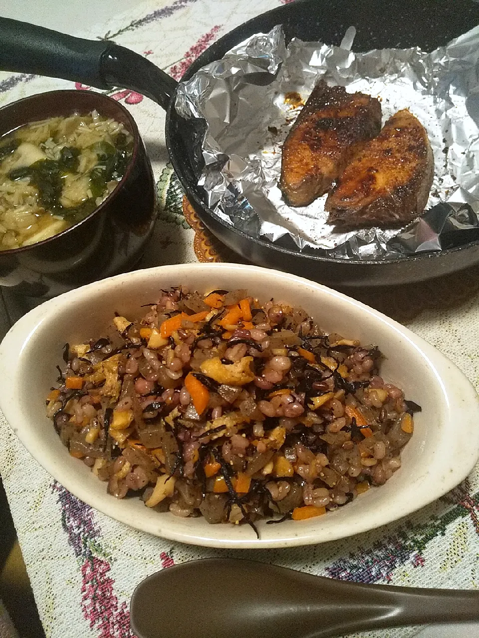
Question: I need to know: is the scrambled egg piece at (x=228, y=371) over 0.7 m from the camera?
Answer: Nope.

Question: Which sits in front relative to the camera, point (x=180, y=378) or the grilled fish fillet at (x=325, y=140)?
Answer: point (x=180, y=378)

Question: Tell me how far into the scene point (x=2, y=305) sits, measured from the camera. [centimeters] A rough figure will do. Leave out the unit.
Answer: 42

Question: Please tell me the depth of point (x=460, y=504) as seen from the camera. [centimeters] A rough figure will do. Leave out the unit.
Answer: 33

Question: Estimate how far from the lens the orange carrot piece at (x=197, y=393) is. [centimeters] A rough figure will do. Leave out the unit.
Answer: 29

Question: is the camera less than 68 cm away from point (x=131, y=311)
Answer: Yep.

